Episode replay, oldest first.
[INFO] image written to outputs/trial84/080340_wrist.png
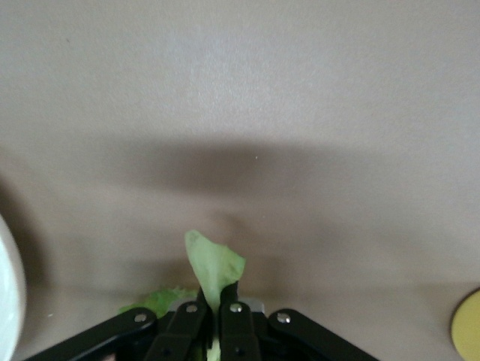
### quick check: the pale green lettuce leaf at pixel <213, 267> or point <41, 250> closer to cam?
I'd say the pale green lettuce leaf at pixel <213, 267>.

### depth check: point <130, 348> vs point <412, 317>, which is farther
Point <412, 317>, it's more distant.

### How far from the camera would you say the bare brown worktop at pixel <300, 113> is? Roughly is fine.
It's 17 centimeters away.

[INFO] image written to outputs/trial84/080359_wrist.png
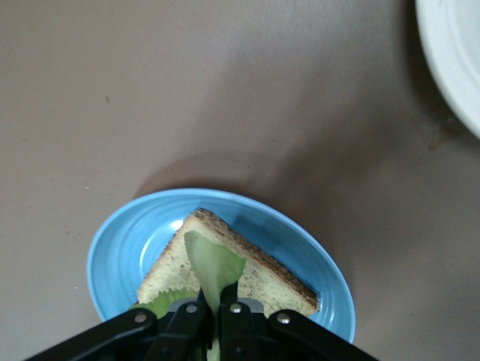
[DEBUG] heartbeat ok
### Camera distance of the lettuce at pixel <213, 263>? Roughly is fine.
Somewhere near 14 centimeters.

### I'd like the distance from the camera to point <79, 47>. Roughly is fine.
It's about 18 centimeters away.

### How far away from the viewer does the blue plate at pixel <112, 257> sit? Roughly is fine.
That's 22 centimeters.

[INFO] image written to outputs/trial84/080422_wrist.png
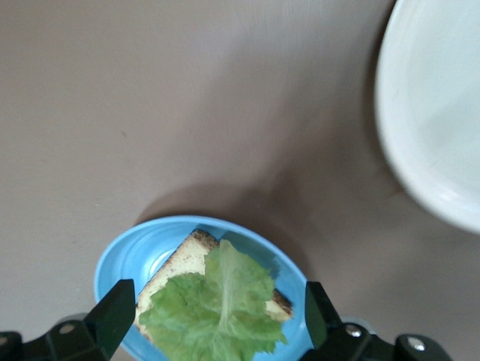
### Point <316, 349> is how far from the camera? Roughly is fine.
Roughly 9 centimeters from the viewpoint.

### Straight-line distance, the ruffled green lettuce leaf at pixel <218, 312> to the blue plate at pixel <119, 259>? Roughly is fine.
Approximately 10 centimeters.

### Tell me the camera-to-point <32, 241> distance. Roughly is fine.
29 centimeters.

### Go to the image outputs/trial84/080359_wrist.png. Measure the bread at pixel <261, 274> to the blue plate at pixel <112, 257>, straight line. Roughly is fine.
Around 12 centimeters.

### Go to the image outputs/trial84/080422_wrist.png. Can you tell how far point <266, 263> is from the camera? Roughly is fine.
Looks like 23 centimeters.

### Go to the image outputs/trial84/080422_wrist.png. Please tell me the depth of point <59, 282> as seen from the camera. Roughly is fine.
Close to 30 centimeters.

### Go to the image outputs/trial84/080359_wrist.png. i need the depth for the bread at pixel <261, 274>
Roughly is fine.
It's roughly 18 centimeters from the lens.

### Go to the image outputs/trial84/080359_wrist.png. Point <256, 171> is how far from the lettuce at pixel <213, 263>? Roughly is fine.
approx 7 centimeters

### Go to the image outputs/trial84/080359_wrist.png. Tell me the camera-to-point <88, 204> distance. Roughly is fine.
Around 23 centimeters.

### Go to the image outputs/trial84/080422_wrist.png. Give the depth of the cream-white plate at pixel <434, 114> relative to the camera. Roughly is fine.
Estimated at 17 centimeters.

